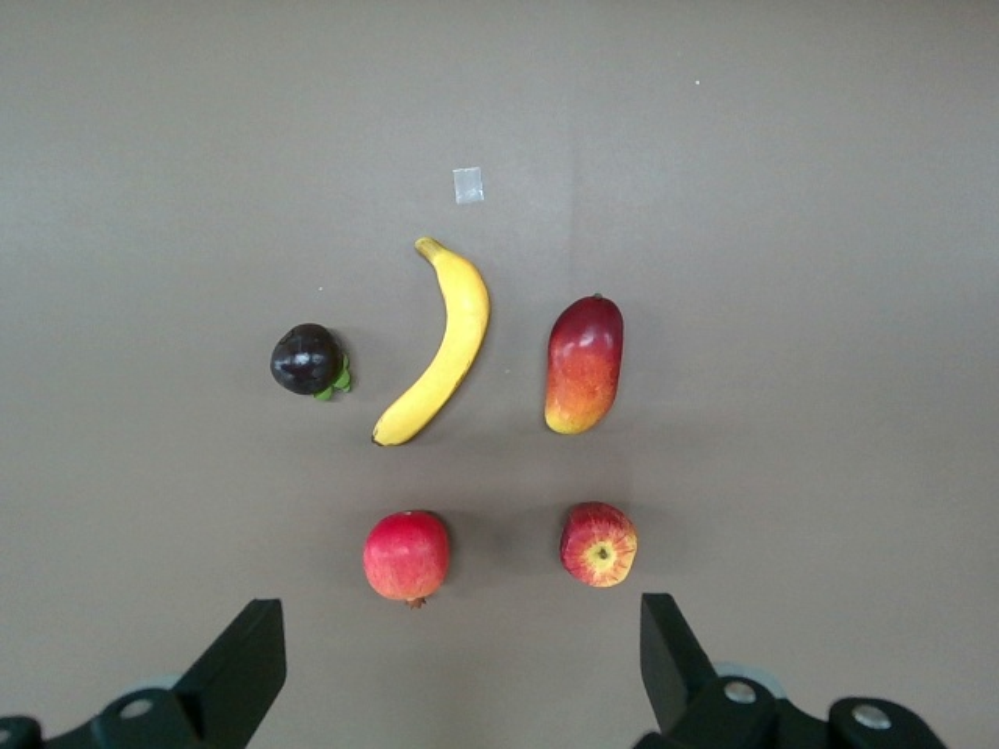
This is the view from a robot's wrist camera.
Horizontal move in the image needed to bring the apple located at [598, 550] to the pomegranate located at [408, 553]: left.
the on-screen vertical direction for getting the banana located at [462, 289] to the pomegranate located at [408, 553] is down
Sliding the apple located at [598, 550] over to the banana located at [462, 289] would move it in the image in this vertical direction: up.
